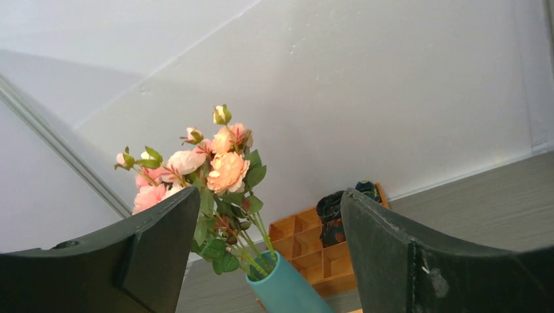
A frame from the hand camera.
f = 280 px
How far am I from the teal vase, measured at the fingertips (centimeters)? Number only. 37
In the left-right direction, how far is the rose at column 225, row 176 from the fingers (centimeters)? 7 left
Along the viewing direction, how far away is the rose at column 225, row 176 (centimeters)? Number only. 42
